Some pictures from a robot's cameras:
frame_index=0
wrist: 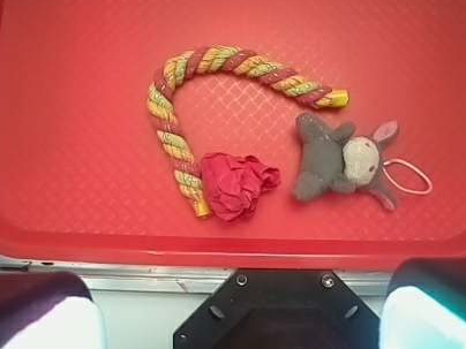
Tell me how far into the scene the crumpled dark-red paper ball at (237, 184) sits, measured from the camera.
About 9.5 in.
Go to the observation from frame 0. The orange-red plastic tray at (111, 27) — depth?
About 11.4 in from the camera.
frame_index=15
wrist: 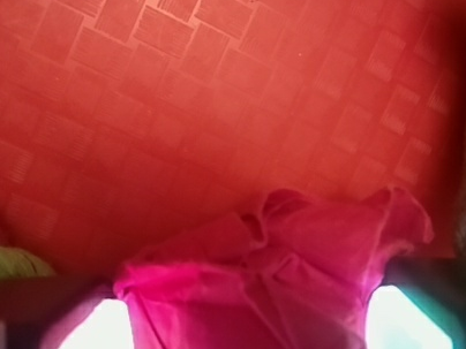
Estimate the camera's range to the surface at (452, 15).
Depth: 2.7 in.
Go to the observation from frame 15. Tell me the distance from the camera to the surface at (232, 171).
Depth: 2.6 in.
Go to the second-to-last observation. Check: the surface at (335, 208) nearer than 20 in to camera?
Yes
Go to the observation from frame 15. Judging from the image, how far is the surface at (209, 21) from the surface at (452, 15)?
Straight line: 1.8 in.
